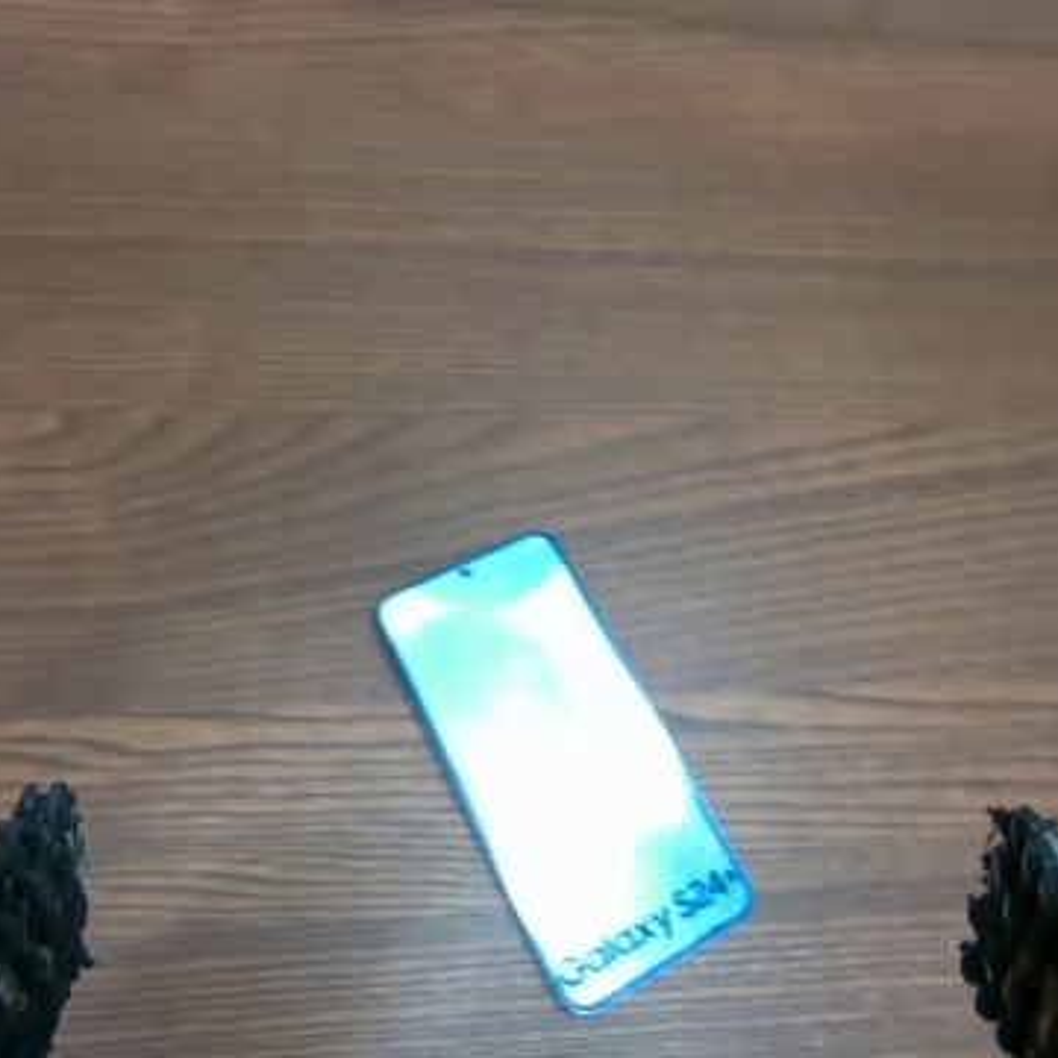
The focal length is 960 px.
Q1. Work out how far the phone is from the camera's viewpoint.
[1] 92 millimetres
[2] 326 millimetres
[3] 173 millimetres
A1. [2] 326 millimetres

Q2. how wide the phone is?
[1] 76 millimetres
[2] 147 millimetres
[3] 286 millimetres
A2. [1] 76 millimetres

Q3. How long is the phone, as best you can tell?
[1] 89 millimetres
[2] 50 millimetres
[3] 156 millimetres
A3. [3] 156 millimetres

